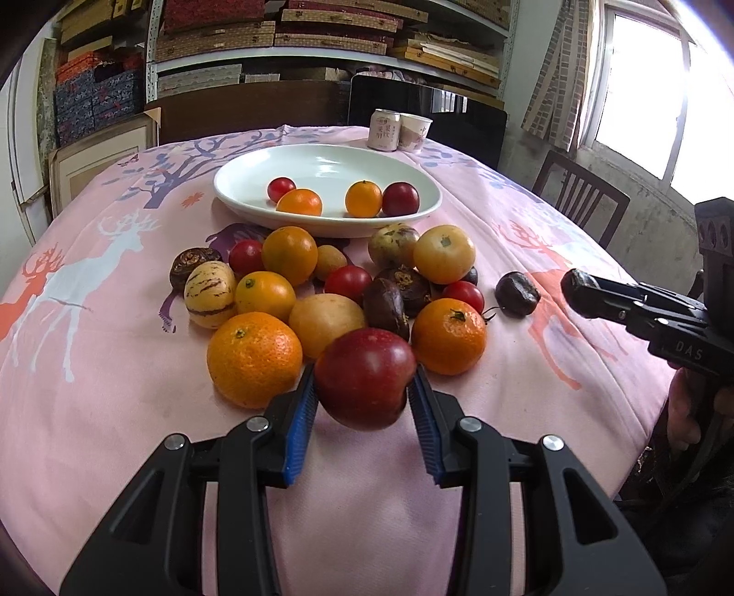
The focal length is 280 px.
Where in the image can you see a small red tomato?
(281, 189)

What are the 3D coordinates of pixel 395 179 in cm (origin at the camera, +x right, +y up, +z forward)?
(4.5, 16.8, 35.8)

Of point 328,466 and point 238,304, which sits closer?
point 328,466

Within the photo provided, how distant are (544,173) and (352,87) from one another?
34.25 inches

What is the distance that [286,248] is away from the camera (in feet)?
0.552

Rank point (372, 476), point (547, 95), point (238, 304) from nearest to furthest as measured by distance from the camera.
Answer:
point (372, 476), point (238, 304), point (547, 95)

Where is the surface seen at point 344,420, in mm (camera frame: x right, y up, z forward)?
(-7, -44, 100)

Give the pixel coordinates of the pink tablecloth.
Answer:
(114,412)

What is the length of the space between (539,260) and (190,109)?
53.14 inches

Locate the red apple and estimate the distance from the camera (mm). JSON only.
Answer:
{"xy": [364, 378], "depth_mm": 95}

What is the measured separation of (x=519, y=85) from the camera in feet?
3.764

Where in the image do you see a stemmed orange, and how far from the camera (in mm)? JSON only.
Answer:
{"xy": [448, 335], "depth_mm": 141}

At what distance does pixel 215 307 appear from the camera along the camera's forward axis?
14.3 centimetres

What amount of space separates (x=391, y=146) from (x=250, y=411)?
575 millimetres

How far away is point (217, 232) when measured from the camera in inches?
9.42

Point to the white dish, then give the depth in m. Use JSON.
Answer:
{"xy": [320, 160], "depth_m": 0.375}

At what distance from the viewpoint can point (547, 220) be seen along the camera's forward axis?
0.381 m

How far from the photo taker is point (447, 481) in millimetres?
61

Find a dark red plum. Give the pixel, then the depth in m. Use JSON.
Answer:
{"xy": [400, 199], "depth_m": 0.260}

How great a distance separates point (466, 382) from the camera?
0.153 m

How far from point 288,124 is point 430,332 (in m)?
1.286

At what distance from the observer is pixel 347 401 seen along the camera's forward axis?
3.73 inches

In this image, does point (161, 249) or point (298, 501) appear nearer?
point (298, 501)
